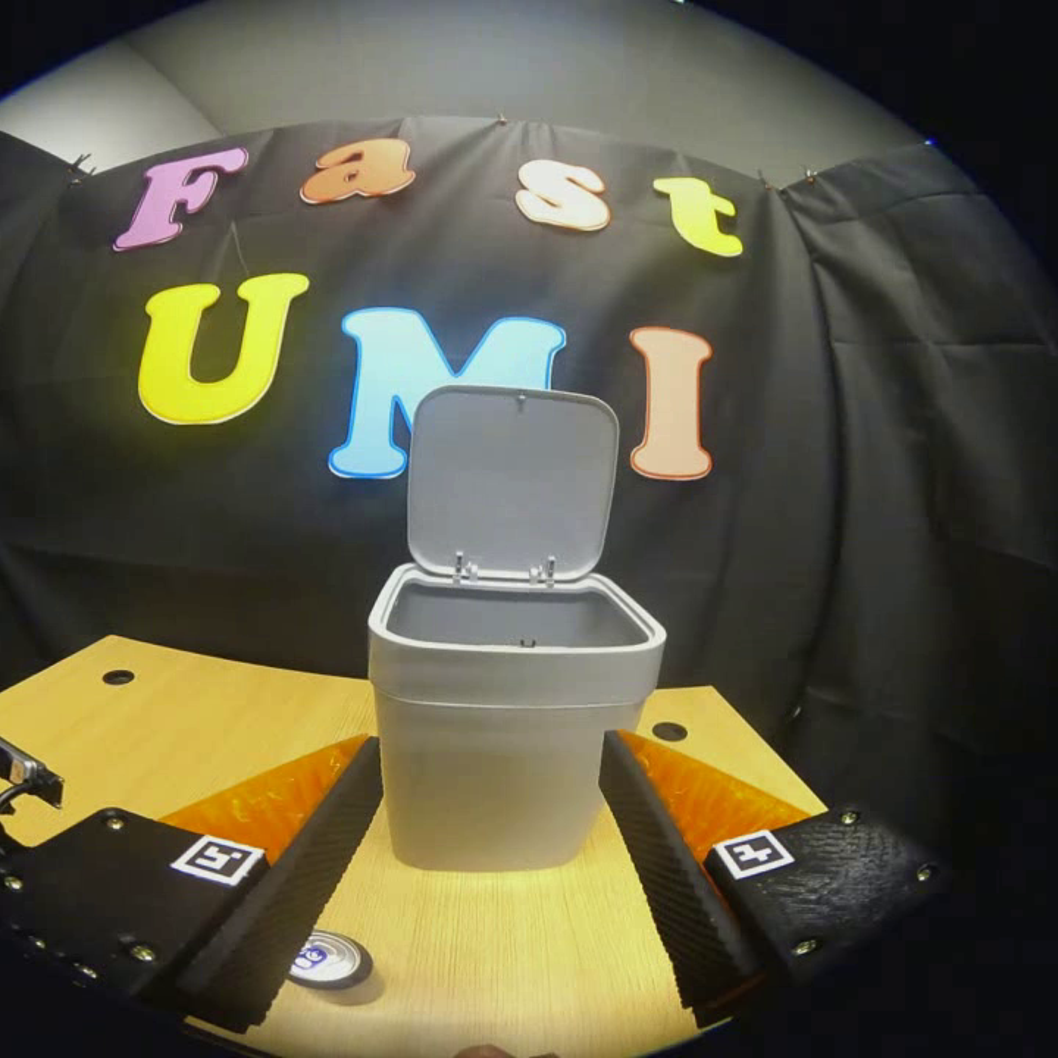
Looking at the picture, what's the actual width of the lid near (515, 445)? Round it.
7 inches
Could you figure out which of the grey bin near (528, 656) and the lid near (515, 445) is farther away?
the lid
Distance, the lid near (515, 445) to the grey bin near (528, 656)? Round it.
9 inches
